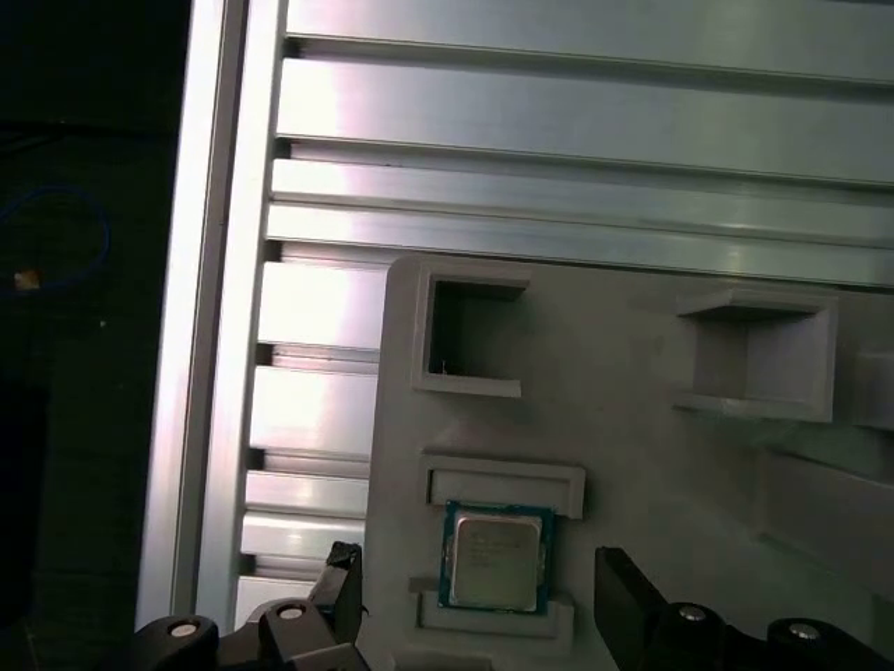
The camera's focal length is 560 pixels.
For a 8 cm opening, is the small square silvery-grey cpu narrow enough?

Yes.

